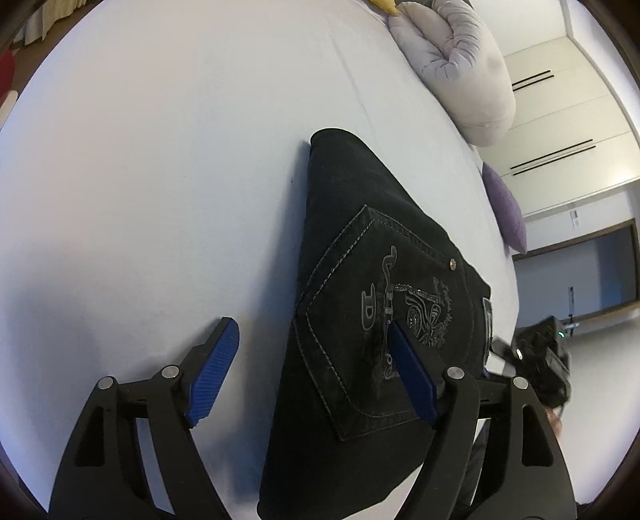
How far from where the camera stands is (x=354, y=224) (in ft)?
0.476

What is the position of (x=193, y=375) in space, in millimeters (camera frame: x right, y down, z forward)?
(-44, 40, 71)

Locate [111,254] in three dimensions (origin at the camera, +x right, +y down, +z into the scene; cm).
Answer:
(-9.7, -0.3, 8.5)

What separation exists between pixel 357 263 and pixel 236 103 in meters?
0.146

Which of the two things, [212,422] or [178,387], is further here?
[212,422]

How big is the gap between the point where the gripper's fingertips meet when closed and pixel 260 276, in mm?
43

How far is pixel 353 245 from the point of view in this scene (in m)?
0.140

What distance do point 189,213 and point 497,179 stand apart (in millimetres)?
1304

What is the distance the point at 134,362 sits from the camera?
0.269 feet

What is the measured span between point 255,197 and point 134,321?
10.0 centimetres

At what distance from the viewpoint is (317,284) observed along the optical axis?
0.129m

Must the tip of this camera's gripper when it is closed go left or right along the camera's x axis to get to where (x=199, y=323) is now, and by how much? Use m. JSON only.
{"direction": "left", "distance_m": 0.058}

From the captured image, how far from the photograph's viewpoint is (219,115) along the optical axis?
5.50 inches

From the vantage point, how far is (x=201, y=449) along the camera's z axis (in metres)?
0.089

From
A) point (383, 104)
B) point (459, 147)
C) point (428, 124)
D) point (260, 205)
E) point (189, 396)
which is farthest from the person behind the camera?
point (459, 147)

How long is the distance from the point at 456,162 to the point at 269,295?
0.694 meters

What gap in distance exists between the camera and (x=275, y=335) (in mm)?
136

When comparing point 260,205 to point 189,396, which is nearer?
point 189,396

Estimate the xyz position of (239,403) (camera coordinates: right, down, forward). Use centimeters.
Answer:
(-4.3, 7.6, 11.2)

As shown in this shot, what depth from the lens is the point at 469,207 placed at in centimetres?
54.9

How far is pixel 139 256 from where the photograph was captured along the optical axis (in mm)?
95

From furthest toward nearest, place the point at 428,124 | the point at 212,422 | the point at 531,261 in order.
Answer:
the point at 531,261, the point at 428,124, the point at 212,422

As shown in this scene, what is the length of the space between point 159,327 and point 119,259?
3.8cm

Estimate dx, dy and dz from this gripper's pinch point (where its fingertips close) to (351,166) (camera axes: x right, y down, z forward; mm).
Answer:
(24, -103, 40)

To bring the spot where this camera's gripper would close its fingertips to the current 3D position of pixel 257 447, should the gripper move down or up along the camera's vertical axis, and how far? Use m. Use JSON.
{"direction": "down", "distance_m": 0.072}

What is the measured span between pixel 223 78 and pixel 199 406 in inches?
8.41

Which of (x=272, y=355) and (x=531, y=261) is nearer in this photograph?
(x=272, y=355)
